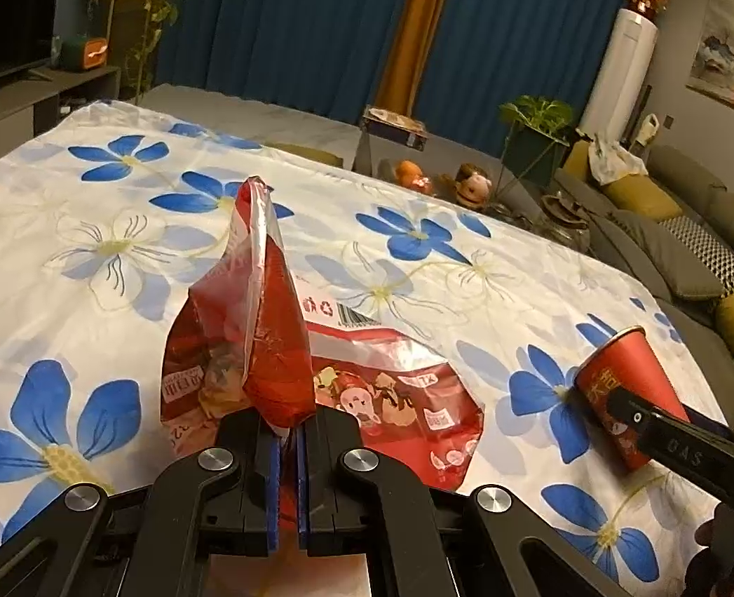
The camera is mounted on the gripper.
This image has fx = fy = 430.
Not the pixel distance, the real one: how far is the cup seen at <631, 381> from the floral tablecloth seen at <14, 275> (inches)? 15.2 in.
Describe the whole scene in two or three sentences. A black gripper is at a red plastic snack bag on a table covered with a floral cloth, and a second gripper is beside a red cup on the right. Behind the table is a living area with a grey sofa, cushions, a potted plant and a tall white cylindrical unit. Blue curtains with an orange-brown strip hang across the back.
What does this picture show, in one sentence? It shows a close view of a black gripper at a red plastic packet on a flower-patterned tablecloth, with a living room in the background.
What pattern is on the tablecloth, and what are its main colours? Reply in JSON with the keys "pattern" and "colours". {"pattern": "floral", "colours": ["white", "blue", "yellow"]}
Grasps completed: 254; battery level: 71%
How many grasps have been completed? 254 grasps
